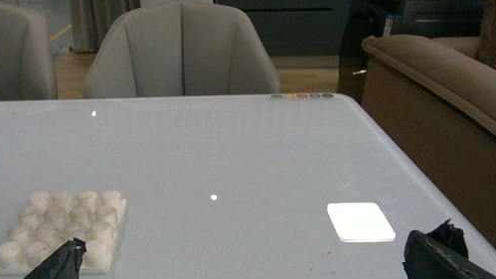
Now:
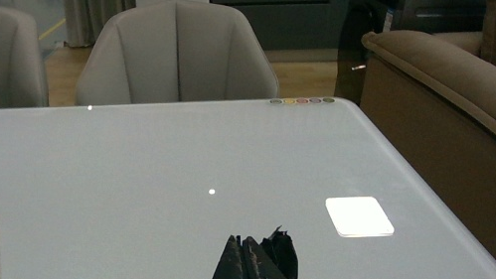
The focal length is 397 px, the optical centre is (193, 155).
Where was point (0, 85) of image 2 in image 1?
[10, 81]
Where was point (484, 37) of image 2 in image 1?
[482, 41]
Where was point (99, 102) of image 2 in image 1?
[107, 96]
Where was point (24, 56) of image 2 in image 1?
[34, 52]
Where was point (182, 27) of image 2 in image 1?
[187, 26]
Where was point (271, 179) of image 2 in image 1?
[272, 165]
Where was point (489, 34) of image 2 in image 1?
[486, 38]
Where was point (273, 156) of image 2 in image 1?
[275, 145]
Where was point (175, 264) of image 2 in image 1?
[180, 238]
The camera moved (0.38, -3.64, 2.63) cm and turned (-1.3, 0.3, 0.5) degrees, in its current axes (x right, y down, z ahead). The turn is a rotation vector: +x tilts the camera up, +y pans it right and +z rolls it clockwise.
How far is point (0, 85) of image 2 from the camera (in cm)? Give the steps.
Match in image 1: (10, 81)
Lens distortion: small
Without the rotation = (10, 81) rotated by (1.3, -0.3, -0.5) degrees = (6, 73)
Shift in y = 73 - 85 = -12 px
Pixels from centre = 73 - 155 = -82 px
Depth = (focal length × move down - pixels from centre × move ahead) / shift = (397 × (-3.64) - (-82) × 2.63) / (-12) = (-1445.08 - (-215.66)) / (-12) = -1229.42 / (-12) = 102.5 cm
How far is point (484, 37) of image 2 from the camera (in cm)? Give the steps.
Match in image 1: (482, 41)
Lens distortion: small
Without the rotation = (482, 41) rotated by (1.3, -0.3, -0.5) degrees = (480, 29)
Shift in y = 29 - 37 = -8 px, too small to triangulate
Depth by eye ≈ 142.3 cm
